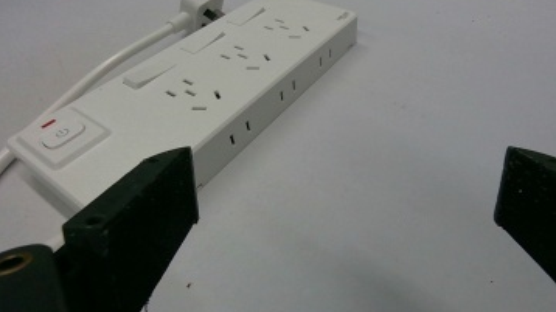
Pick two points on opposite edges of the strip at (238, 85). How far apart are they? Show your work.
Real span ≈ 20.9 cm
Edge pixels: (54, 188), (356, 20)
Span in pixels = √((356 - 54)² + (188 - 20)²) = 346 px
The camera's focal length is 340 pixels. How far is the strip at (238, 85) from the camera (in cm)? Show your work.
Depth = focal length · real span / span in pixels = 340 · 20.9 / 346 = 20.5 cm
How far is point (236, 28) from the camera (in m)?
0.238
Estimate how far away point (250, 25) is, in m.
0.241
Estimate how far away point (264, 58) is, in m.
0.211
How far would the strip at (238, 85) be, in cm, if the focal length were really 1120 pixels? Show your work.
Depth = focal length · real span / span in pixels = 1120 · 20.9 / 346 = 67.7 cm
